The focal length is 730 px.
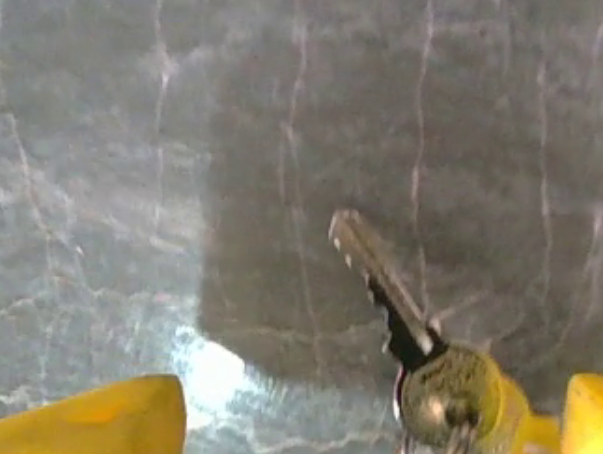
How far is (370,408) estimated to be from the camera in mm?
117

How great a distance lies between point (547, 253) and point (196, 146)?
0.054 metres

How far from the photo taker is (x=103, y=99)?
113 millimetres

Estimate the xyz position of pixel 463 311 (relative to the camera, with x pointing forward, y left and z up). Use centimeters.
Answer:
(10.9, -2.4, -1.2)

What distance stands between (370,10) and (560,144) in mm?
33

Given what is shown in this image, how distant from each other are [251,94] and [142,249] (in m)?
0.030

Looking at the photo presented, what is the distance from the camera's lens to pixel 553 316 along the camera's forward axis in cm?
10.6

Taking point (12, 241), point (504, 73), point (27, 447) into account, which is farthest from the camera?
point (12, 241)

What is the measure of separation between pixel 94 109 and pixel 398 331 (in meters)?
0.057

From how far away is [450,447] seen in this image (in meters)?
0.107

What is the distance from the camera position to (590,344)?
0.106 meters

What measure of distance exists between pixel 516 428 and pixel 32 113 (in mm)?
87

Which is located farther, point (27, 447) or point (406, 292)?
point (406, 292)

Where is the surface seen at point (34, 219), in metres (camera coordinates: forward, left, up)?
(0.121, 0.042, 0.002)

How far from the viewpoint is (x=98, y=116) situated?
0.114 metres

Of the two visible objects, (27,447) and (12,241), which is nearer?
(27,447)

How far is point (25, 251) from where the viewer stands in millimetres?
123

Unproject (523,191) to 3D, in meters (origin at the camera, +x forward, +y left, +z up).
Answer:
(0.102, -0.032, 0.005)

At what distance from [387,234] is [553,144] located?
2.7cm

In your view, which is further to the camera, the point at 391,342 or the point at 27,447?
the point at 391,342

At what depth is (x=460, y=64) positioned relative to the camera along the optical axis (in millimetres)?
100

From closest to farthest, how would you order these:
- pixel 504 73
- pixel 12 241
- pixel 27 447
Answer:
pixel 27 447 → pixel 504 73 → pixel 12 241

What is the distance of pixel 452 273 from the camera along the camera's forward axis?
0.108 meters
